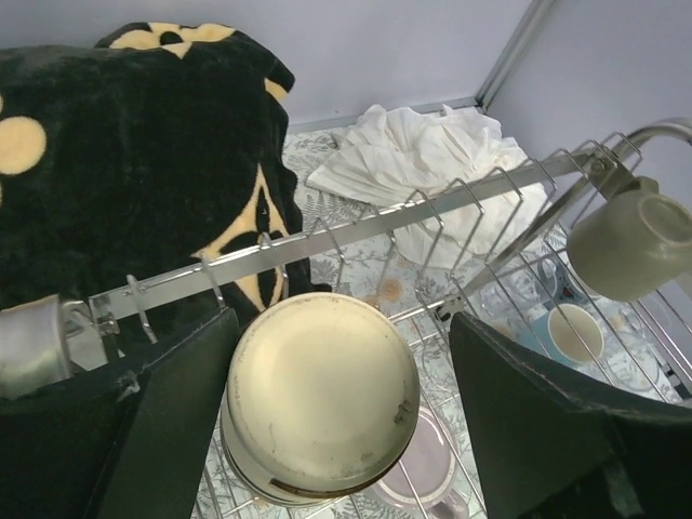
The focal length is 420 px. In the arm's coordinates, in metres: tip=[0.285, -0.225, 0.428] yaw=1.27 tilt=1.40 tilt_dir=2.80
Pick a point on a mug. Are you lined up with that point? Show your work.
Mug: at (630, 248)
Where the gripper would land, going straight down: (338, 317)
Offset right in the image ≈ 0.192 m
Offset up in the image ≈ 0.079 m
Image right, in the arm's axes = (cos(yaw), sin(yaw)) = (cos(1.27), sin(1.27)) = (0.296, 0.955)
Image up, in the arm's axes = (-sin(yaw), cos(yaw)) = (-0.955, 0.296)
Move = offset right × image right + offset up × image up = 0.192 × (0.296, 0.955) + 0.079 × (-0.955, 0.296) = (-0.019, 0.207) m
Goal = tip + move = (0.285, -0.225) + (-0.019, 0.207) = (0.266, -0.018) m
Distance to move = √((-0.019)² + 0.207²) = 0.208 m
Lined up (within 0.02 m)? 0.208 ≥ 0.02, so no
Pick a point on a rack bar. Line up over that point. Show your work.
Rack bar: at (169, 287)
Where the gripper would land, going straight down: (338, 317)
Offset right in the image ≈ -0.071 m
Offset up in the image ≈ 0.033 m
Image right, in the arm's axes = (cos(yaw), sin(yaw)) = (cos(1.27), sin(1.27)) = (0.296, 0.955)
Image up, in the arm's axes = (-sin(yaw), cos(yaw)) = (-0.955, 0.296)
Move = offset right × image right + offset up × image up = -0.071 × (0.296, 0.955) + 0.033 × (-0.955, 0.296) = (-0.053, -0.058) m
Goal = tip + move = (0.285, -0.225) + (-0.053, -0.058) = (0.232, -0.283) m
Distance to move = √((-0.053)² + (-0.058)²) = 0.079 m
Lined up already (within 0.02 m)? 0.079 ≥ 0.02, so no
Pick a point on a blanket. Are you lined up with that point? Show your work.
Blanket: at (143, 137)
Where the gripper would land, going straight down: (338, 317)
Offset right in the image ≈ -0.147 m
Offset up in the image ≈ 0.230 m
Image right, in the arm's axes = (cos(yaw), sin(yaw)) = (cos(1.27), sin(1.27)) = (0.296, 0.955)
Image up, in the arm's axes = (-sin(yaw), cos(yaw)) = (-0.955, 0.296)
Move = offset right × image right + offset up × image up = -0.147 × (0.296, 0.955) + 0.230 × (-0.955, 0.296) = (-0.263, -0.072) m
Goal = tip + move = (0.285, -0.225) + (-0.263, -0.072) = (0.022, -0.297) m
Distance to move = √((-0.263)² + (-0.072)²) = 0.273 m
Lined up (within 0.02 m)? 0.273 ≥ 0.02, so no
